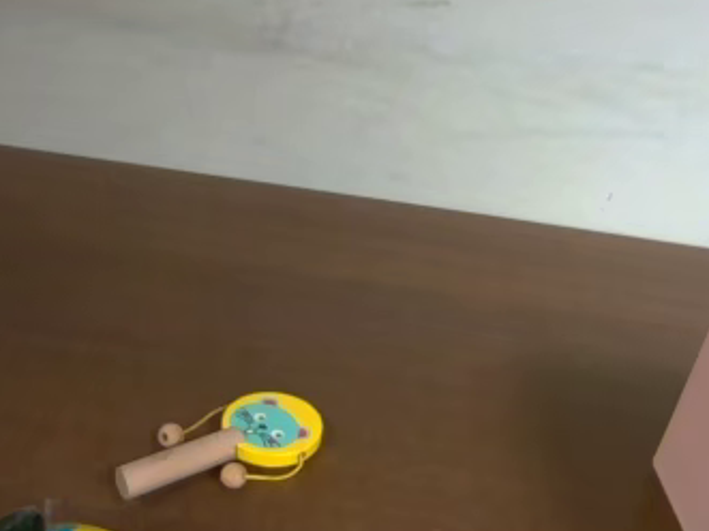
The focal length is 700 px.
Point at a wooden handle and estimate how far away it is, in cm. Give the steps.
Position in the image: (172, 465)
Opposite edges: (119, 484), (242, 439)
Size in the image = √((242 − 119)² + (484 − 439)²) = 131 px
True size ≈ 5.7 cm
Distance from the camera = focal length × true size ÷ size in the image = 700 × 5.7 ÷ 131 = 30.5 cm
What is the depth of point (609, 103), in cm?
56.6
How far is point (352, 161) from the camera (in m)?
0.610
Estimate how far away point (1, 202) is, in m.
0.535
